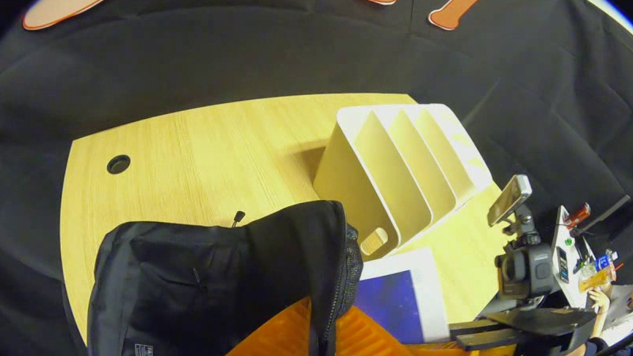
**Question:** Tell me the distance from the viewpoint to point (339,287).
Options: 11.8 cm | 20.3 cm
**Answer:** 11.8 cm

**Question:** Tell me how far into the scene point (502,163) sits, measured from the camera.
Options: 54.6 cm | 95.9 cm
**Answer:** 95.9 cm

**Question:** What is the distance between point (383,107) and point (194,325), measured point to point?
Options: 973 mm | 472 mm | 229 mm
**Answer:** 472 mm

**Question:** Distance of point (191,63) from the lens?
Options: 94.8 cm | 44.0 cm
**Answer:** 44.0 cm

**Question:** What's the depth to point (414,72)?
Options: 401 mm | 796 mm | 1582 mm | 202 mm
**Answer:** 796 mm

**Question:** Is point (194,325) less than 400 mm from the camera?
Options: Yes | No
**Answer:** Yes

